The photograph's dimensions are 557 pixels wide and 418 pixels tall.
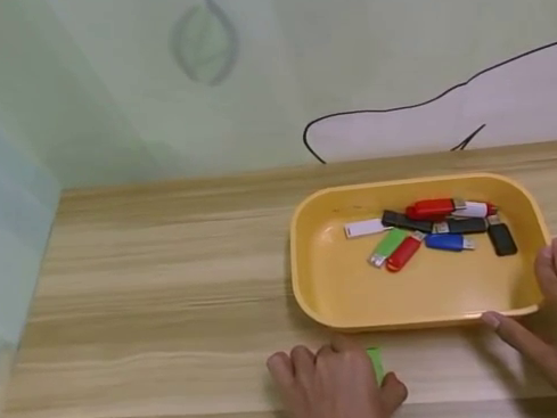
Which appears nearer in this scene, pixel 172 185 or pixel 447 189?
pixel 447 189

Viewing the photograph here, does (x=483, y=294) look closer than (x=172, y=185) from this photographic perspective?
Yes

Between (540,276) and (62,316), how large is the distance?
0.494m

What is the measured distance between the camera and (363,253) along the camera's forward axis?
610 mm

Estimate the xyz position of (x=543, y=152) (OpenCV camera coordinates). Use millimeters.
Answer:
(313, -75, 653)

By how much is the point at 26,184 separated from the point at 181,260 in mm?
199

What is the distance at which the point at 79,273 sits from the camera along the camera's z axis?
0.656 meters

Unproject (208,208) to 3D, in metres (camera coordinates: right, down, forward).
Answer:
(-0.084, -0.001, 0.675)

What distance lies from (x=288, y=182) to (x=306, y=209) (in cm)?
7.5

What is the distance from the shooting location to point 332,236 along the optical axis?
0.623 metres

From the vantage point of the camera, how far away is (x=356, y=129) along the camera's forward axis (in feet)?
2.065

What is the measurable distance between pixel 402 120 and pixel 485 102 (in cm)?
9.1

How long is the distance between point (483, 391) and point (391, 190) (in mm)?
233

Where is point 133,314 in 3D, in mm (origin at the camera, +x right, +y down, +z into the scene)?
(-158, 126, 626)

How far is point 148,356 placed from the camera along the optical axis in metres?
0.599

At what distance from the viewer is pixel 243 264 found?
2.068ft

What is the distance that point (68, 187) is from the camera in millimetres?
709

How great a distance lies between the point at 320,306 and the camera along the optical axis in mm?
578

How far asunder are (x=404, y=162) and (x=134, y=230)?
336 mm

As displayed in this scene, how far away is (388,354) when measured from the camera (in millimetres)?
552
